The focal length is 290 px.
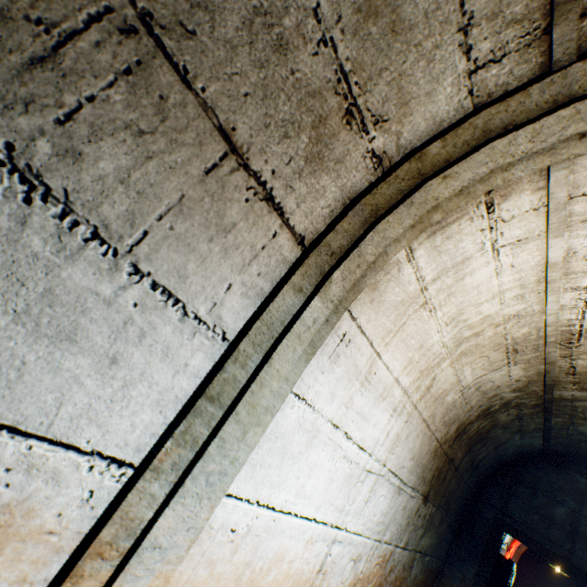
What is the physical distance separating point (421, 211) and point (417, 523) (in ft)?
7.19

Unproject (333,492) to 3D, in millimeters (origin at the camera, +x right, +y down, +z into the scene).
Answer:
(165, 823, 1216)

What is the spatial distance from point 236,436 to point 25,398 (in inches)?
17.0

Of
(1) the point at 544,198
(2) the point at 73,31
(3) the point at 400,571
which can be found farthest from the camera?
(3) the point at 400,571

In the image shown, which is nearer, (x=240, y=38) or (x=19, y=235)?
(x=19, y=235)

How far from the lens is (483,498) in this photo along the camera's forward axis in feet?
9.69

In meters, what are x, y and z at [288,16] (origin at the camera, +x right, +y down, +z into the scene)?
(-0.01, -0.58, 0.61)

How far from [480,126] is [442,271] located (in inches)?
21.5

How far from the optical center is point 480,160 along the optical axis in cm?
87

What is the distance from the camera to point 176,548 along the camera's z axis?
2.33 ft

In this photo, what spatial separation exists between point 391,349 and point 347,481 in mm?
606

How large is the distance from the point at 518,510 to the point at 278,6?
4.05 metres

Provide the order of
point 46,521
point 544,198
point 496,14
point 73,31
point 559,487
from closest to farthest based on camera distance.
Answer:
1. point 73,31
2. point 46,521
3. point 496,14
4. point 544,198
5. point 559,487

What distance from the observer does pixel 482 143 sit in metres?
0.86

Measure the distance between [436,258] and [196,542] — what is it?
1.21m

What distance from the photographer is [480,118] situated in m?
0.82

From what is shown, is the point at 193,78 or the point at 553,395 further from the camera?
the point at 553,395

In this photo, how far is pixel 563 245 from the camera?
115 centimetres

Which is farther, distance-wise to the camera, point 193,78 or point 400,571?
point 400,571

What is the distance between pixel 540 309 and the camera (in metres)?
1.43

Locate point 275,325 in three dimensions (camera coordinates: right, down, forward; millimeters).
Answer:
(-48, 85, 791)

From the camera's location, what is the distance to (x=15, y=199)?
45 centimetres

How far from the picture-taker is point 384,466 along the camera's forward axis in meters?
1.50
